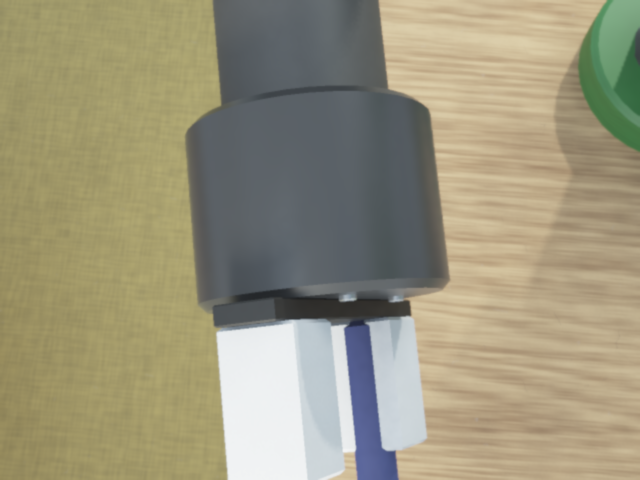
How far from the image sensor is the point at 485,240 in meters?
0.545

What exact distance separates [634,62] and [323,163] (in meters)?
0.397

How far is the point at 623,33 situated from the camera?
0.550 meters

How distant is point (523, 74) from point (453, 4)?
0.238 feet

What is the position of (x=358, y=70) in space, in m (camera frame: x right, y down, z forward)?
(0.011, -0.049, 0.240)

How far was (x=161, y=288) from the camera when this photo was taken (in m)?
1.317

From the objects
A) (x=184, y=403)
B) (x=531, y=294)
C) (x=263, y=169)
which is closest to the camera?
(x=263, y=169)

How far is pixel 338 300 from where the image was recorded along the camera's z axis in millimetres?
239

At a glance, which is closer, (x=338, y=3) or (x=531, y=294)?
(x=338, y=3)

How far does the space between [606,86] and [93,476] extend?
0.981m

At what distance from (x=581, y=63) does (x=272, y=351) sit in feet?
1.421

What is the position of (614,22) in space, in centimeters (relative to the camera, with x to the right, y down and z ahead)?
(19.7, -14.5, 55.3)

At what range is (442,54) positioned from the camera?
58.4cm

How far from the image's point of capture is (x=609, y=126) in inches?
22.00

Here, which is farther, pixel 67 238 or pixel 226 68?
pixel 67 238

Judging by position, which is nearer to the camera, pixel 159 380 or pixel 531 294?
pixel 531 294

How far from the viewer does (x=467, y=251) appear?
0.542 m

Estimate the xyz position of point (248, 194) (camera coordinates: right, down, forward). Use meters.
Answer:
(-0.019, -0.012, 0.222)

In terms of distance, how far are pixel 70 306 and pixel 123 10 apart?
21.08 inches

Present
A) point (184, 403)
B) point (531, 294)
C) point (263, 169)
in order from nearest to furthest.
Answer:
point (263, 169) → point (531, 294) → point (184, 403)

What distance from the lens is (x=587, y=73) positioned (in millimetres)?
558

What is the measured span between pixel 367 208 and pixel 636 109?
37.7cm

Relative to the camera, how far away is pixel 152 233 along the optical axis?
4.407 feet
